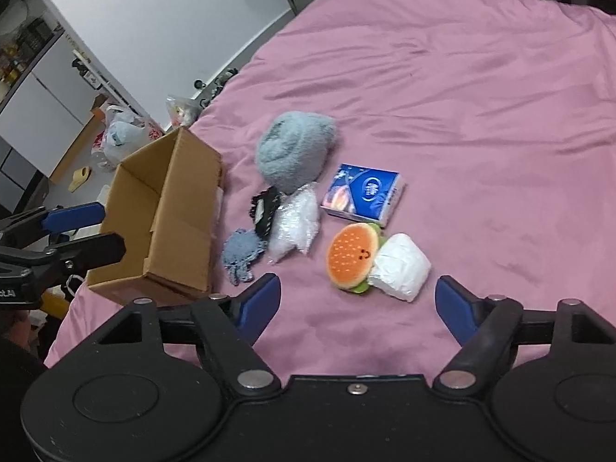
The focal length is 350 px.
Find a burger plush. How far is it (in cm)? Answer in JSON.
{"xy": [354, 248], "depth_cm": 29.1}
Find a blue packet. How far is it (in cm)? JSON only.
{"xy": [359, 194], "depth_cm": 33.3}
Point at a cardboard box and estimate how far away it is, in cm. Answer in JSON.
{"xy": [172, 175], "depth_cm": 35.2}
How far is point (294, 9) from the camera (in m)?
1.63
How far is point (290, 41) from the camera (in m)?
0.59
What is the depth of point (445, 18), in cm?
48.0
